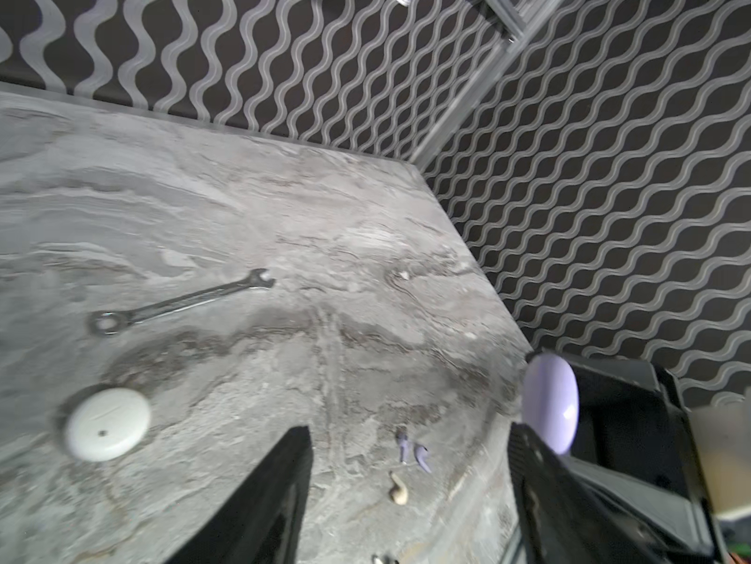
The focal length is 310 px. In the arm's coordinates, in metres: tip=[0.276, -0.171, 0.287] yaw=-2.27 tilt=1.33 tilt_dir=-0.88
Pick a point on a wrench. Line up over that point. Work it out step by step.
Wrench: at (105, 322)
Where the gripper would land: (198, 555)
Offset right in the picture ≈ -0.144 m
Offset up in the picture ≈ 0.144 m
Picture right, in the arm's axes = (cos(yaw), sin(yaw)) = (cos(-2.27), sin(-2.27)) = (-0.644, -0.765)
Picture up, in the arm's axes = (-sin(yaw), cos(yaw)) = (0.765, -0.644)
Move = offset right * picture right + offset up * picture up = -0.144 * (-0.644, -0.765) + 0.144 * (0.765, -0.644) = (0.203, 0.017) m
Target = tip + move = (0.276, -0.171) + (0.203, 0.017) = (0.479, -0.154) m
Distance to move = sqrt(0.203^2 + 0.017^2) = 0.204 m
Lined up before the move (within 0.02 m)? 0.204 >= 0.02, so no
